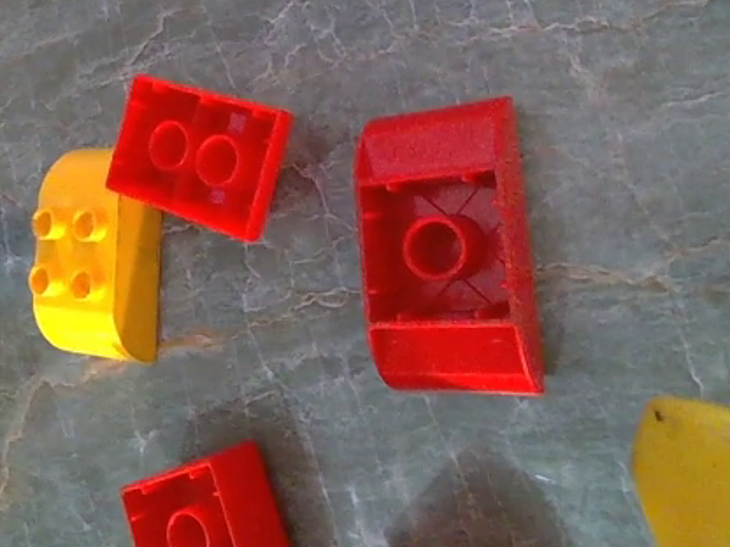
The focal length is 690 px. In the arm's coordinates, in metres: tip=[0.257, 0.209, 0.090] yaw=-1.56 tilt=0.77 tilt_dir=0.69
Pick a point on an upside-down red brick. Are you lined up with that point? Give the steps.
Upside-down red brick: pixel (448, 249)
Going straight down, the gripper lands at: (430, 373)
Offset right in the image: about 0.004 m
Offset up in the image: about 0.026 m
Image right, in the arm's axes = (cos(yaw), sin(yaw)) = (cos(-1.56), sin(-1.56)) = (0.011, -1.000)
Image up, in the arm's axes = (-sin(yaw), cos(yaw)) = (1.000, 0.011)
Move = offset right * image right + offset up * image up = 0.004 * (0.011, -1.000) + 0.026 * (1.000, 0.011) = (0.026, -0.004) m
Target = tip + move = (0.257, 0.209) + (0.026, -0.004) = (0.283, 0.205) m
Length of the move = sqrt(0.026^2 + (-0.004)^2) = 0.026 m
Lined up (within 0.02 m)? 0.026 >= 0.02, so no
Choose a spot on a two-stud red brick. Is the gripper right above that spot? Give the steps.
Two-stud red brick: pixel (195, 156)
Going straight down, the gripper lands at: (430, 373)
Offset right in the image: about -0.057 m
Offset up in the image: about 0.049 m
Image right, in the arm's axes = (cos(yaw), sin(yaw)) = (cos(-1.56), sin(-1.56)) = (0.011, -1.000)
Image up, in the arm's axes = (-sin(yaw), cos(yaw)) = (1.000, 0.011)
Move = offset right * image right + offset up * image up = -0.057 * (0.011, -1.000) + 0.049 * (1.000, 0.011) = (0.048, 0.058) m
Target = tip + move = (0.257, 0.209) + (0.048, 0.058) = (0.305, 0.267) m
Length of the move = sqrt(0.048^2 + 0.058^2) = 0.075 m
Lined up (within 0.02 m)? 0.075 >= 0.02, so no
